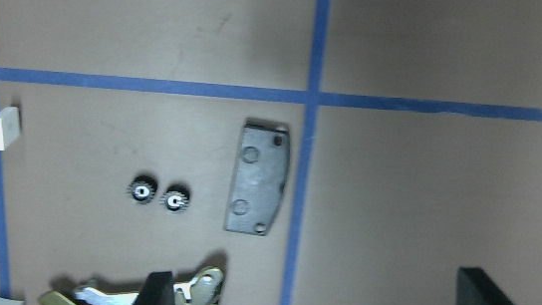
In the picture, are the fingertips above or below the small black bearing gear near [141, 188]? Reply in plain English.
The fingertips appear below the small black bearing gear near [141, 188] in the picture.
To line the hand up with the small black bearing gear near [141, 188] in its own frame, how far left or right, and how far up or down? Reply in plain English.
Aligning the claw with the small black bearing gear near [141, 188] in the tool frame takes 12.0 cm to the left and 2.5 cm down.
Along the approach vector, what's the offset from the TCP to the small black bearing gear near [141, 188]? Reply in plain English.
The approach depth from the fingertips to the small black bearing gear near [141, 188] is about 20.3 cm.
